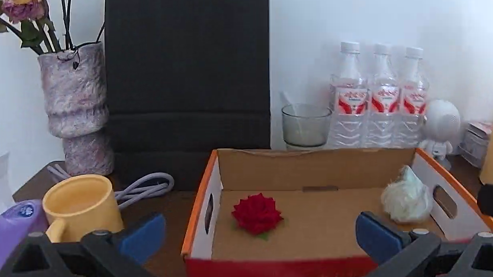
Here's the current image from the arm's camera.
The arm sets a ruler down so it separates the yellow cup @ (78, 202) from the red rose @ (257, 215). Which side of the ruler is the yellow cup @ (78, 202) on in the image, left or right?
left
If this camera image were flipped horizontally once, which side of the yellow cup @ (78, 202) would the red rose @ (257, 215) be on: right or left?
left
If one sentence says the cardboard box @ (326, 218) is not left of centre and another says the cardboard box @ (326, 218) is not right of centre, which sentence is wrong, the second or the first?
the second
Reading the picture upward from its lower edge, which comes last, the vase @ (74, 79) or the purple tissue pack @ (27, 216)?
the vase
